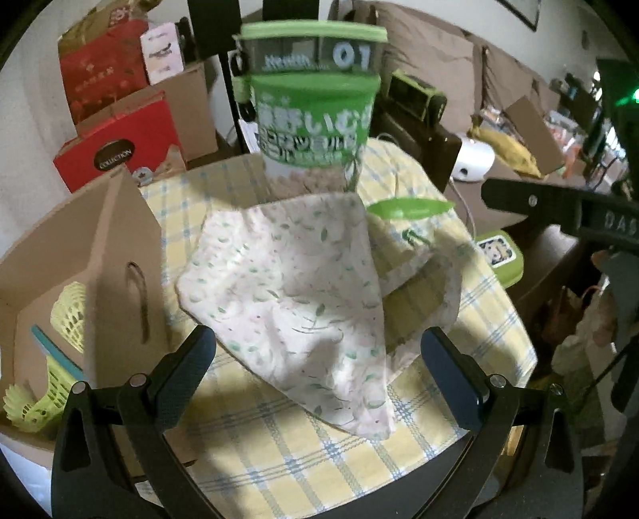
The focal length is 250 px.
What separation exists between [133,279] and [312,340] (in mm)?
136

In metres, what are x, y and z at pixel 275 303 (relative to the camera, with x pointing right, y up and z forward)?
(-0.031, -0.034, 0.178)

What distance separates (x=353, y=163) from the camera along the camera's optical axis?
19.1 cm

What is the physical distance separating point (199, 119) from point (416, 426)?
0.73 metres

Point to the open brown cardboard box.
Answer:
[100, 248]

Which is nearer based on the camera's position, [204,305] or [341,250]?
[204,305]

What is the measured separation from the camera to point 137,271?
0.15 metres

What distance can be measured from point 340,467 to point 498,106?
4.837ft

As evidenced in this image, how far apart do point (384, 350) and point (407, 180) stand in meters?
0.22

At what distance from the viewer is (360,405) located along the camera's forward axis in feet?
0.44

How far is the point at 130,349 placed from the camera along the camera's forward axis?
10.7cm

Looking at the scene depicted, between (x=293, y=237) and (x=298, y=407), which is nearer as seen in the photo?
(x=298, y=407)

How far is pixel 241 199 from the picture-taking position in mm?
266

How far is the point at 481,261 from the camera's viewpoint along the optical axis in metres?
0.23

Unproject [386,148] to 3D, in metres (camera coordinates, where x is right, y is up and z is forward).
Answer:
(0.106, 0.168, 0.343)

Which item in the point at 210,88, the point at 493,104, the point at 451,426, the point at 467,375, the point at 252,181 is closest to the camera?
the point at 467,375

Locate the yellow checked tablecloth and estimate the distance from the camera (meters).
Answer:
[280,451], 0.130 meters

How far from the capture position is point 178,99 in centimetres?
44.1

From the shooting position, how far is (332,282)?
0.645 ft
